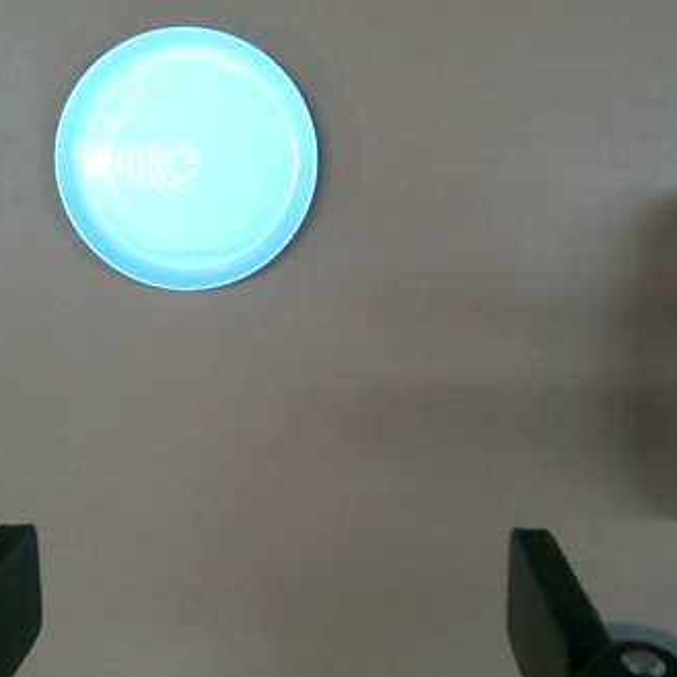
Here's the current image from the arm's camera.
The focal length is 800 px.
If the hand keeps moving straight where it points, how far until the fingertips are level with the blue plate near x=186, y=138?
Approx. 0.424 meters.
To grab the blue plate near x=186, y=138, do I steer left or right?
left
